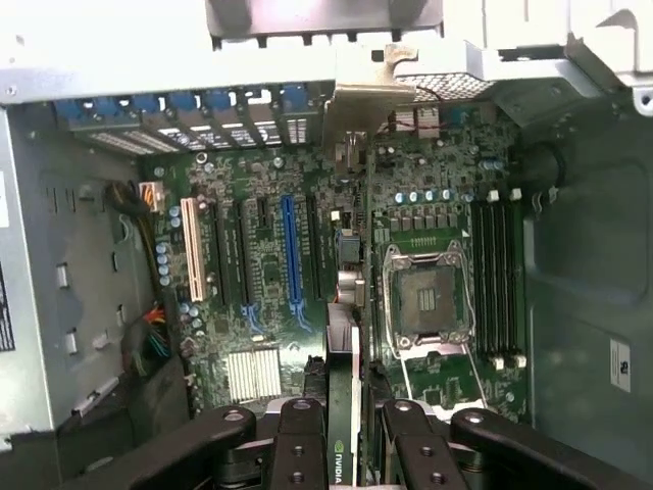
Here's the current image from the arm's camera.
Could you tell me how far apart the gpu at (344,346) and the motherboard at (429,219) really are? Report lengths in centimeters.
about 23.5cm
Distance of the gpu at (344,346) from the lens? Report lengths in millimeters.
about 135mm
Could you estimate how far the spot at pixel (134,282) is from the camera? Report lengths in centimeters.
about 31.5cm
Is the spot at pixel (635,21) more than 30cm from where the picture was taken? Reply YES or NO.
NO
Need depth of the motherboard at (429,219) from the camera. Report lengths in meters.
about 0.347m
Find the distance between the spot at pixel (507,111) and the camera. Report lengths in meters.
about 0.297m
